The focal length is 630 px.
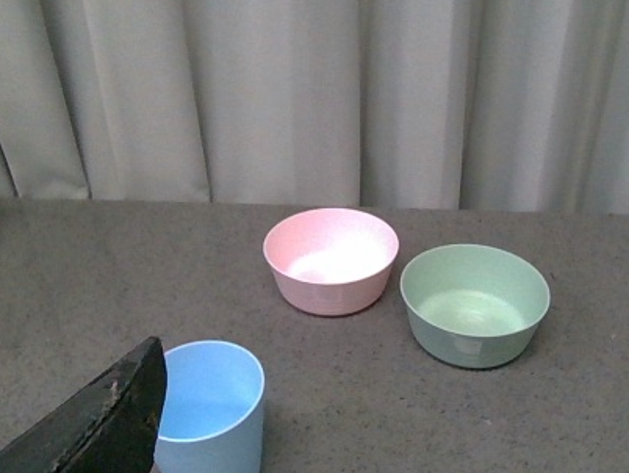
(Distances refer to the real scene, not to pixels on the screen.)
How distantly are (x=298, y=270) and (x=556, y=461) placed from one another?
0.284 meters

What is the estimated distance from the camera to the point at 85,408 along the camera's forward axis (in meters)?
0.083

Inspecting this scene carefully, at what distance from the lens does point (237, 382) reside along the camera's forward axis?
1.335 ft

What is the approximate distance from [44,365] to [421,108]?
0.425 metres

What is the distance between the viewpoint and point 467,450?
0.421 m

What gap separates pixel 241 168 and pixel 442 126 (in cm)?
22.7

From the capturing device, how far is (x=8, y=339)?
54.3 centimetres

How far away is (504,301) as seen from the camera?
1.738 ft

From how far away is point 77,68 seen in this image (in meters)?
0.661

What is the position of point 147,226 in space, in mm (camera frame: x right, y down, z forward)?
(-178, -11, 683)

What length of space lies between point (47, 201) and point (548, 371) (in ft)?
1.882

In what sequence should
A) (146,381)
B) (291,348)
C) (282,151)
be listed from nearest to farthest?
(146,381), (291,348), (282,151)

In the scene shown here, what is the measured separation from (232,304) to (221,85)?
0.782 feet

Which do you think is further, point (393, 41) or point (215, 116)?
point (215, 116)

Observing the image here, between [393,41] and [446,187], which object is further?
[446,187]

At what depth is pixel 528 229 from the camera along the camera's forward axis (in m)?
0.653

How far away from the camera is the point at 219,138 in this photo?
2.277ft

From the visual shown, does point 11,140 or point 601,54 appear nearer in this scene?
point 601,54

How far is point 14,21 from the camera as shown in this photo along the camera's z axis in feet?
2.006

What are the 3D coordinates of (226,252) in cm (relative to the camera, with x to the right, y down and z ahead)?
(-8.8, 1.6, 63.4)

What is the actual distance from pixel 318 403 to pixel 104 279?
0.260 m

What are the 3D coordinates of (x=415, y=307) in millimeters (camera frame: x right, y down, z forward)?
(86, 60, 524)

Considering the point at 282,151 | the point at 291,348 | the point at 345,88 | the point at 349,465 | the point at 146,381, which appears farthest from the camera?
the point at 282,151
